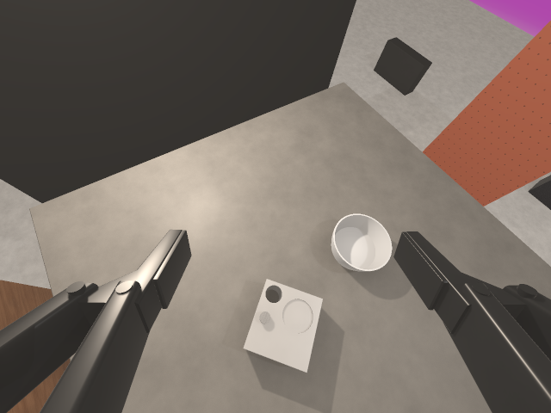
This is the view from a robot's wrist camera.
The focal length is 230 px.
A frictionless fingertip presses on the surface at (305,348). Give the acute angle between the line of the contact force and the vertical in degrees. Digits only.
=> 0
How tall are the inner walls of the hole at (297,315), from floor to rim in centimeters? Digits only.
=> 0.3
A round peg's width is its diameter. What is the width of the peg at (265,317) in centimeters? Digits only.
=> 1.7
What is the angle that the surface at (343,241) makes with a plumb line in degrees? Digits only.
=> 90
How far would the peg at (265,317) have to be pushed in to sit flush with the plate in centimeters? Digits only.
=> 1.0
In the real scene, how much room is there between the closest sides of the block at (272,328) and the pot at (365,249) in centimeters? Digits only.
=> 7.8
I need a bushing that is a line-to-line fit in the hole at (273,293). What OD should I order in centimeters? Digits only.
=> 2.8
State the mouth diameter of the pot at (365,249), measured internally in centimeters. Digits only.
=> 10.7
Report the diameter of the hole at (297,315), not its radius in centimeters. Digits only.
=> 4.9
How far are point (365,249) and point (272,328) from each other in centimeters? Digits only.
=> 24.3
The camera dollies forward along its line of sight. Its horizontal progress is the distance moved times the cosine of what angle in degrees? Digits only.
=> 63
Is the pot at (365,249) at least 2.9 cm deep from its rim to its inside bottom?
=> Yes
